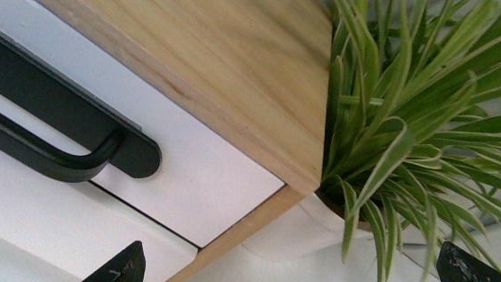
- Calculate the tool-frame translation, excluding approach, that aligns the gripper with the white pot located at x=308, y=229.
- You'd move 4.2 cm right and 15.2 cm down.
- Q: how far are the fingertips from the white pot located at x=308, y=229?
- 25.2 cm from the fingertips.
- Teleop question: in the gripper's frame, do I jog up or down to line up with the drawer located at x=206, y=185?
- Move the gripper down.
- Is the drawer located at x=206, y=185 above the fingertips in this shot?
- Yes.
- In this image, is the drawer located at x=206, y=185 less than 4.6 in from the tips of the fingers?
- Yes.
